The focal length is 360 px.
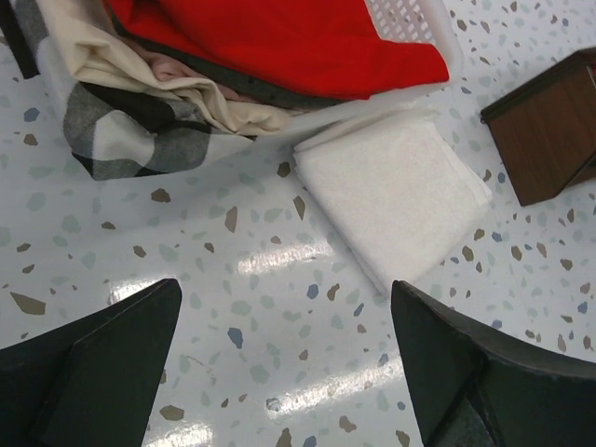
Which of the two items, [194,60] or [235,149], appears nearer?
[194,60]

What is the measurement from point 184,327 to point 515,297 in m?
0.380

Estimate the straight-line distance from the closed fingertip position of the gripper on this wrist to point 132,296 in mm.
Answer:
57

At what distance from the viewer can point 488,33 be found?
1.706 feet

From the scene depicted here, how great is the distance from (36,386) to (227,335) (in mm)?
293

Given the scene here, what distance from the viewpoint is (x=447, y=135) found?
1.521 feet

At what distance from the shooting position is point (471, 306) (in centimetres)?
41.9

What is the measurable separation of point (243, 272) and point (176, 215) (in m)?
0.088

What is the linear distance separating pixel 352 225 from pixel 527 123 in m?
0.253

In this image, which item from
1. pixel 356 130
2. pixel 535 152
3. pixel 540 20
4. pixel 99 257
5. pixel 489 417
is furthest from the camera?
pixel 540 20

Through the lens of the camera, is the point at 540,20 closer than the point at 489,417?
No

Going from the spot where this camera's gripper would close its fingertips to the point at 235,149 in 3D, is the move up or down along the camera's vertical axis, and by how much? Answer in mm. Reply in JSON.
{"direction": "up", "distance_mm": 80}

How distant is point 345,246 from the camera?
15.66 inches

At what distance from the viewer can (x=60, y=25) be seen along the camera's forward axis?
6.92 inches

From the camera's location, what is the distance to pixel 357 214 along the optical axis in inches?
14.77

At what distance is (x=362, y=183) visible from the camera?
0.382 m

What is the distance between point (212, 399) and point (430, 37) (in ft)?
1.366

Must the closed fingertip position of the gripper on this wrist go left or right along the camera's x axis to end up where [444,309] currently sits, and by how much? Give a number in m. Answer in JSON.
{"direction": "right", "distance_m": 0.050}

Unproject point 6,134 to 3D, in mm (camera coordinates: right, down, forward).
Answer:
(-283, -87, 341)

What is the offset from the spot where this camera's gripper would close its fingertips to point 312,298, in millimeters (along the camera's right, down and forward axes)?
(17, 50, 229)

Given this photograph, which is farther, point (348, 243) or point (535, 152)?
point (535, 152)

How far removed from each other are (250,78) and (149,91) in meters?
0.067

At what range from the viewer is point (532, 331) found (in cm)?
43.1

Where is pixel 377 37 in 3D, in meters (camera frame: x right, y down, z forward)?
(0.082, -0.210, 0.402)

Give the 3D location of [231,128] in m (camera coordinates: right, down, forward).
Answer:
(-0.050, -0.067, 0.249)

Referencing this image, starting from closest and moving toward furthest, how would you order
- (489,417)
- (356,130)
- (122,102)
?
1. (489,417)
2. (122,102)
3. (356,130)

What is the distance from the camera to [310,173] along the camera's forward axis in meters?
0.369
